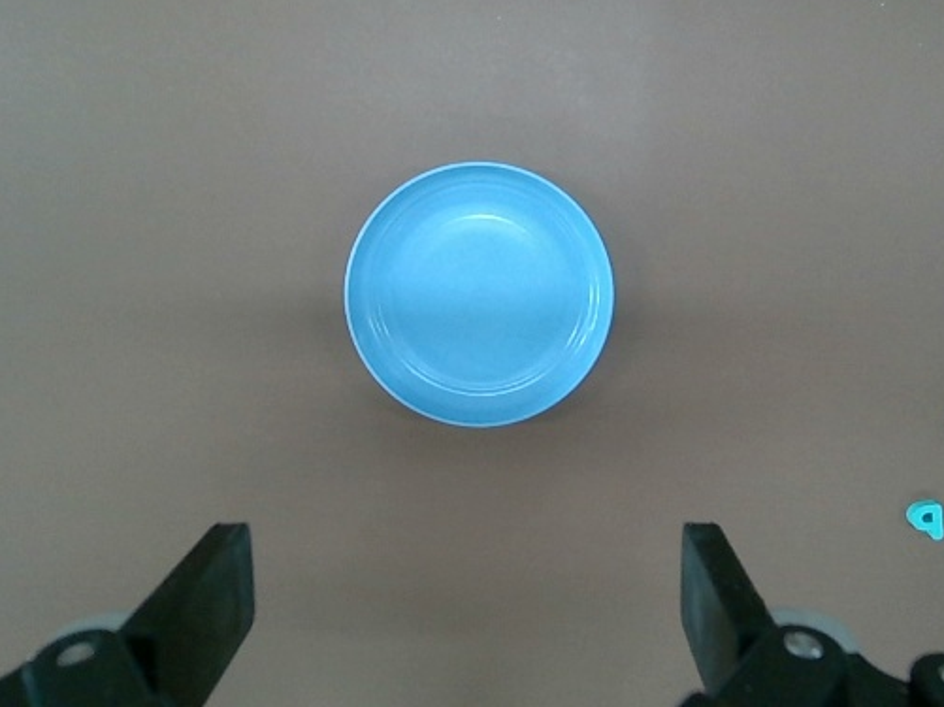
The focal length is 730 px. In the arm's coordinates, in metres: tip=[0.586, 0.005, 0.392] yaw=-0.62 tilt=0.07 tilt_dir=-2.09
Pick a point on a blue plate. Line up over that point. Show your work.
Blue plate: at (479, 291)
Going straight down, the gripper lands at: (497, 266)
Offset right in the picture: about -0.014 m
Offset up in the picture: about -0.018 m
Picture right, in the arm's axes = (cos(yaw), sin(yaw)) = (cos(-0.62), sin(-0.62)) = (0.814, -0.581)
Picture up, in the arm's axes = (-sin(yaw), cos(yaw)) = (0.581, 0.814)
Move = offset right * picture right + offset up * picture up = -0.014 * (0.814, -0.581) + (-0.018) * (0.581, 0.814) = (-0.022, -0.007) m
New position = tip + move = (0.586, 0.005) + (-0.022, -0.007) = (0.564, -0.002) m
Distance to move = sqrt((-0.022)^2 + (-0.007)^2) = 0.023 m
Already lined up (within 0.02 m)? 0.023 >= 0.02, so no
